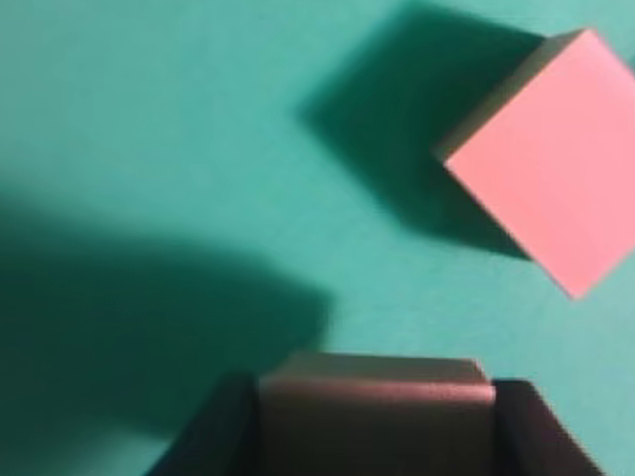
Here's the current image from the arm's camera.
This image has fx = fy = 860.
<question>Guess how far the pink-topped cube at pixel (579, 163) is from the lens. Report lengths in cm. Reply in plain English. Don't guess: give "n/a" if it isn't shown.</question>
<answer>The image puts the pink-topped cube at pixel (579, 163) at a depth of 13.1 cm.</answer>
